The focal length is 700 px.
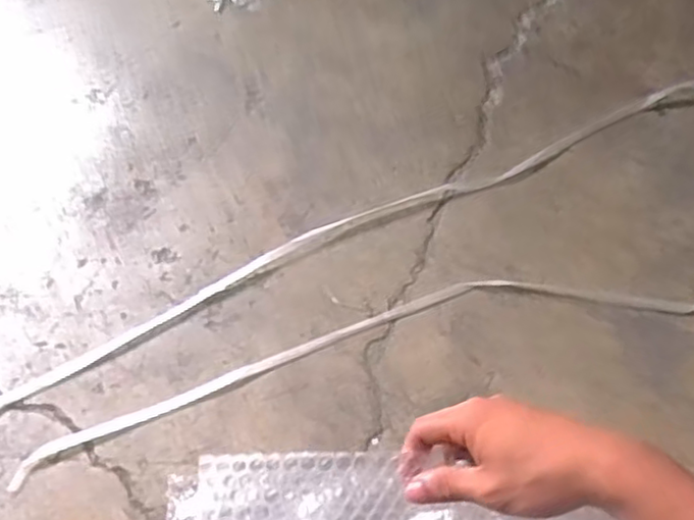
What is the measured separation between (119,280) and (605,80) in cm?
62.7

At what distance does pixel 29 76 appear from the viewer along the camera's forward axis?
0.977 m

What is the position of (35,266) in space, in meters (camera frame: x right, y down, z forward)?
(-0.343, 0.009, 0.801)

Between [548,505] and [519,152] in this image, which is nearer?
[548,505]

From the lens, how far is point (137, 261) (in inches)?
31.09

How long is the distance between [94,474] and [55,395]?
9.9 cm

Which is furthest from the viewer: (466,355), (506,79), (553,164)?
(506,79)

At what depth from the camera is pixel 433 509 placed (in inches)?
17.56

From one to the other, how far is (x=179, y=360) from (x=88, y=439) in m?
0.113

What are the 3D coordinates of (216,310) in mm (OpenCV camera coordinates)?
(-136, 54, 743)

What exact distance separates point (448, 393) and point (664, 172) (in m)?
0.369

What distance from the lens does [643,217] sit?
2.454ft

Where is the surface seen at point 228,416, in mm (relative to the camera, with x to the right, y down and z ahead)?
(-114, 153, 677)

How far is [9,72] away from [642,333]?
86.5cm

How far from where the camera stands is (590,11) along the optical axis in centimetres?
93.0

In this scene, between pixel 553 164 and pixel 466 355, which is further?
pixel 553 164

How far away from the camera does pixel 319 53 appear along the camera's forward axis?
3.058 ft

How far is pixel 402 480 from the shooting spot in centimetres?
45.7

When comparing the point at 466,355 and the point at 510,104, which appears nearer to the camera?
the point at 466,355

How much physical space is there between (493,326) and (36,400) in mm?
464

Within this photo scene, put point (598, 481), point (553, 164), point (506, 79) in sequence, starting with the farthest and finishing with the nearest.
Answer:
1. point (506, 79)
2. point (553, 164)
3. point (598, 481)

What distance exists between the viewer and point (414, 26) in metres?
0.947

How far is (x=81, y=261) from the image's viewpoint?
0.799m
